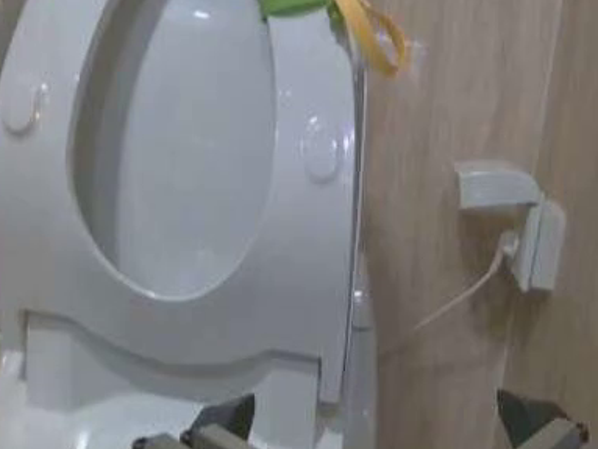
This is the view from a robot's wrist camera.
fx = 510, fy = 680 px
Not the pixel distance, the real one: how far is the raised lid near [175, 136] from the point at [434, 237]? Best guess: 48.3 centimeters.
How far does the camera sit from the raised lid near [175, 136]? The depth is 59.1 centimeters.
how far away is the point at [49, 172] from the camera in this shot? It's about 53.8 centimeters away.
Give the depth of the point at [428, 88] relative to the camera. Roughly 84.7 centimeters from the viewpoint.
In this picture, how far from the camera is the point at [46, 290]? Depth: 56.6 centimeters.
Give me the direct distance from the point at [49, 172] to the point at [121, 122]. I'd say 8.7 centimeters.
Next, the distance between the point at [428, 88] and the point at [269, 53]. Roughly 37.6 centimeters in a straight line.
